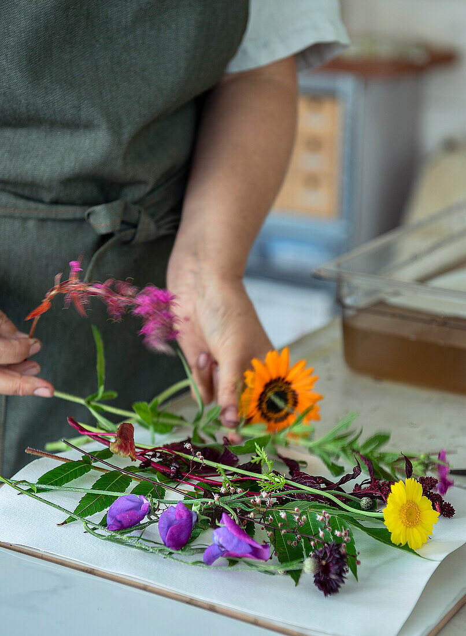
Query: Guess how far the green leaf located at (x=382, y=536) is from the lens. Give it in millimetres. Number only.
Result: 722
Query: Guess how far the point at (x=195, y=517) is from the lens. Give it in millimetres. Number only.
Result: 725
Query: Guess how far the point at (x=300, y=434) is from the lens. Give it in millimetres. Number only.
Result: 856
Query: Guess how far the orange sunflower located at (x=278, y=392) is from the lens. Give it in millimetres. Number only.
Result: 867
